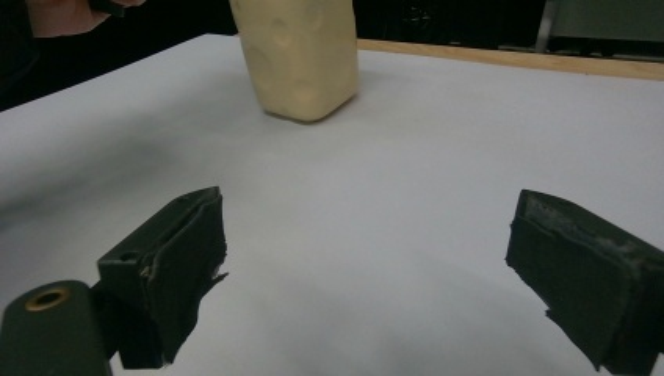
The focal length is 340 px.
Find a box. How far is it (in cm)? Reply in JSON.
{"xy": [299, 60], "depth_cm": 27.0}
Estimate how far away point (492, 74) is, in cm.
34.5
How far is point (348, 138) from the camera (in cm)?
28.5
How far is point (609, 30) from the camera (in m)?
1.287
